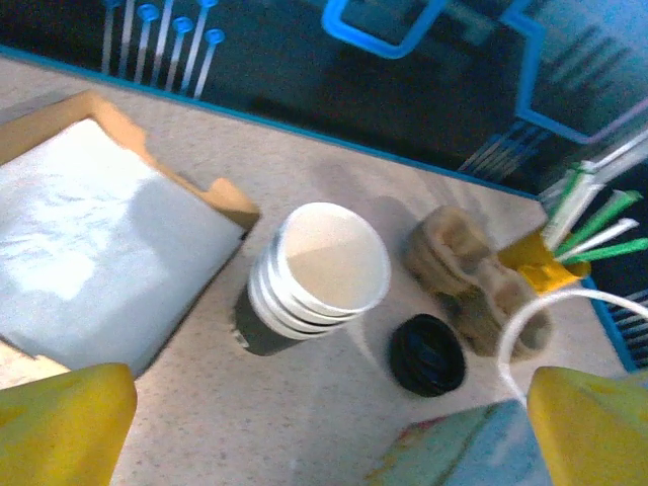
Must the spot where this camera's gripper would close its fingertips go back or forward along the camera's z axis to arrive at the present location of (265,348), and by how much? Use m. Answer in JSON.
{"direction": "forward", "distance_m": 0.256}

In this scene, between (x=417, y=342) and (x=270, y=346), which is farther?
(x=417, y=342)

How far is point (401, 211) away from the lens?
608 mm

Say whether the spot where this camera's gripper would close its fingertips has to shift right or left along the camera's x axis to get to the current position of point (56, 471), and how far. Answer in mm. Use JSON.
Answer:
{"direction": "left", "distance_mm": 49}

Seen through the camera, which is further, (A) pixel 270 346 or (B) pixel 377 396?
(B) pixel 377 396

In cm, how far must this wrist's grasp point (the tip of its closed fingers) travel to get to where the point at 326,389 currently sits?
32.8

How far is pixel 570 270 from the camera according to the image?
56.8 centimetres

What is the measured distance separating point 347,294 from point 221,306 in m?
0.141

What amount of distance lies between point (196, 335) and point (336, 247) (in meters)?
0.157

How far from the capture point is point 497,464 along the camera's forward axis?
238 mm

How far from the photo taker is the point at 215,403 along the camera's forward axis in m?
0.343

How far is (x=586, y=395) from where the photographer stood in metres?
0.074

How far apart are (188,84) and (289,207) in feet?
0.689

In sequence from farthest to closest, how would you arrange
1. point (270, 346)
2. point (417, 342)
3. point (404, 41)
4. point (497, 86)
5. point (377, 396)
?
point (497, 86) → point (404, 41) → point (417, 342) → point (377, 396) → point (270, 346)

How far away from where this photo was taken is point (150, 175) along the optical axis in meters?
0.413

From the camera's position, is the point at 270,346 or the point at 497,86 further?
the point at 497,86

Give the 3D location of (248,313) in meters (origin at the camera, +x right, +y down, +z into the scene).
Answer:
(-0.061, 0.057, 0.319)

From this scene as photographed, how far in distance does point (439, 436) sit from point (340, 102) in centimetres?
45.3

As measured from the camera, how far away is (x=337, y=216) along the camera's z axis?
0.302m

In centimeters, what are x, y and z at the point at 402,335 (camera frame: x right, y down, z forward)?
(8.6, 10.2, 43.3)

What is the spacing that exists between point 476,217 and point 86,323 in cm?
61.4

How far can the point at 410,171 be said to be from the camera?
67.8cm

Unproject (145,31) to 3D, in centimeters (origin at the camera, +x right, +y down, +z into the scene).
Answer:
(-20.6, -24.2, 44.9)

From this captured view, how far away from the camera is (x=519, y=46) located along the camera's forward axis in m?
0.548

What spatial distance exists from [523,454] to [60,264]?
1.209 ft

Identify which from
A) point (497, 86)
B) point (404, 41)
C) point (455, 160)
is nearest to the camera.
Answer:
point (404, 41)

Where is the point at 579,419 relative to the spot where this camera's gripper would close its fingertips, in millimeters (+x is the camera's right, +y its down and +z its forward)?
(48, 0, -17)
